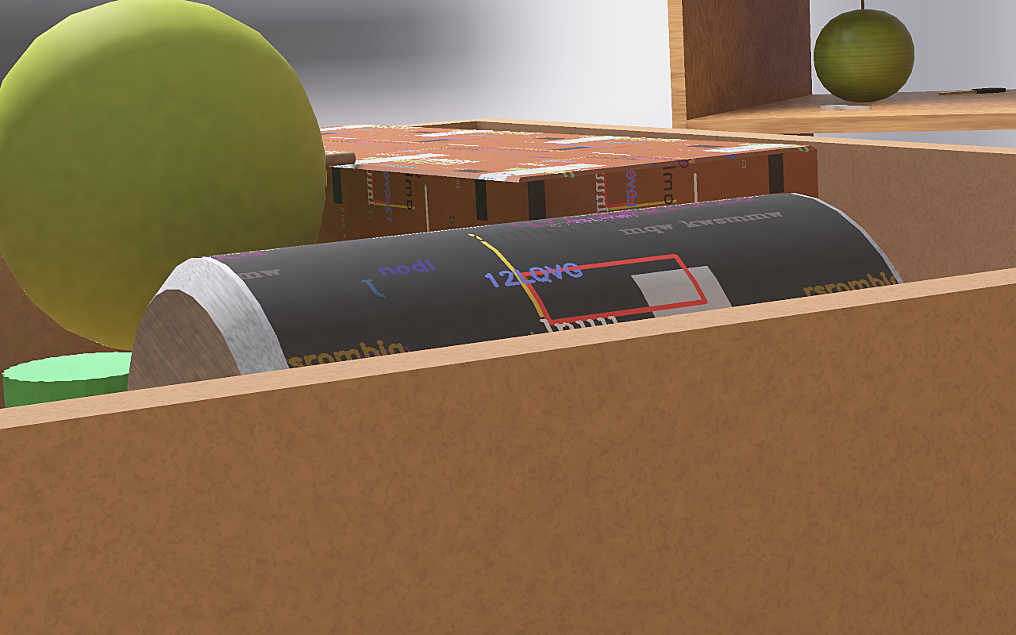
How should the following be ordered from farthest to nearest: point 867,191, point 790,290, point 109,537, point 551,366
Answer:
point 867,191 → point 790,290 → point 551,366 → point 109,537

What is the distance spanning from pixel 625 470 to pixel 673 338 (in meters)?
0.015

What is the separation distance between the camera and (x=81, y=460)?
0.188 meters

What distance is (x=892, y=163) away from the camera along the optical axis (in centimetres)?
44.2

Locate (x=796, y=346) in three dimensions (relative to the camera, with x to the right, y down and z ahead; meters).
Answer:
(0.032, 0.003, 0.225)

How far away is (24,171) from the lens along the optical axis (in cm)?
37.1

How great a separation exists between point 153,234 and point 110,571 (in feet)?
0.597

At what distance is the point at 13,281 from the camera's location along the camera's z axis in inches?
21.89

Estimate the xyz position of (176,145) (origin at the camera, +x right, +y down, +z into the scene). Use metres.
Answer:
(-0.060, -0.031, 0.365)

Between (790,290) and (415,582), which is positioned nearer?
(415,582)

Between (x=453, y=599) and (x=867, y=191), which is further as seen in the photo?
(x=867, y=191)

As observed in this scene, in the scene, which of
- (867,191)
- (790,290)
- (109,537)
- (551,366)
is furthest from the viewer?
(867,191)

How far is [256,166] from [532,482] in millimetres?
174

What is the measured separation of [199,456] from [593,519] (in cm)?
4.5

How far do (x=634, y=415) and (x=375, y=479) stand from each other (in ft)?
0.100

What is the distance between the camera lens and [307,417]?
0.198m

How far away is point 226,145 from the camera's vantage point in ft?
1.209

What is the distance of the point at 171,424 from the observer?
0.629 feet

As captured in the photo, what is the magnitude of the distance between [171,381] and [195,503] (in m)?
0.103

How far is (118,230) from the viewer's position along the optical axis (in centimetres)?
36.6

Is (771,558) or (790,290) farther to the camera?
(790,290)

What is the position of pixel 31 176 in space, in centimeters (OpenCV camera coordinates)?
(-8.7, -2.6, 37.0)

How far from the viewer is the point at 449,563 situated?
207 mm
